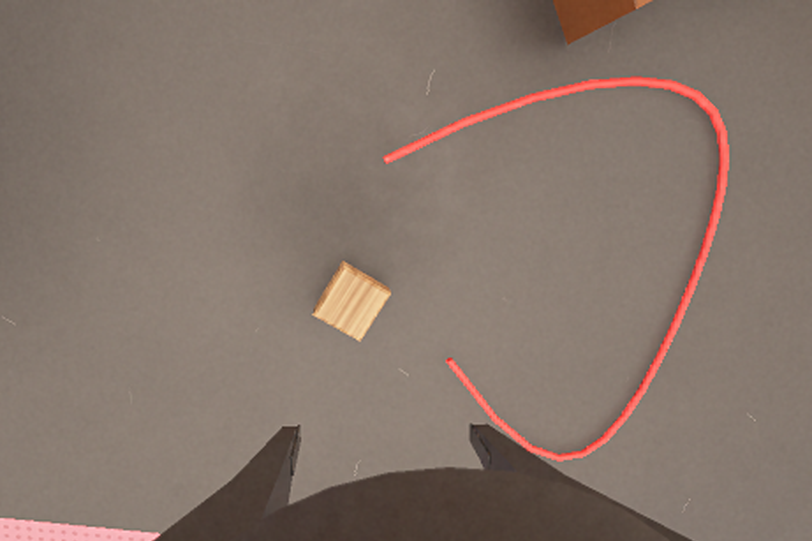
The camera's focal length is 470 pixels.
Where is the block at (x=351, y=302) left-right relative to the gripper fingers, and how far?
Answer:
Left 0.9 centimetres.
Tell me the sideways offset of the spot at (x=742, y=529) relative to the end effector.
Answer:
Right 24.2 centimetres.
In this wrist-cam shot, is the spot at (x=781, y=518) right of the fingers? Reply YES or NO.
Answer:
YES.
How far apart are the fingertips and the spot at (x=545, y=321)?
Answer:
15.4 centimetres.
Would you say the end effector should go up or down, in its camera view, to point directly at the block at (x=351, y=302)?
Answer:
Up.
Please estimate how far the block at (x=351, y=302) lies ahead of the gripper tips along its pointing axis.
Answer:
10.1 centimetres.
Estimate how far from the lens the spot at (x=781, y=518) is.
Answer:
29.6 centimetres.
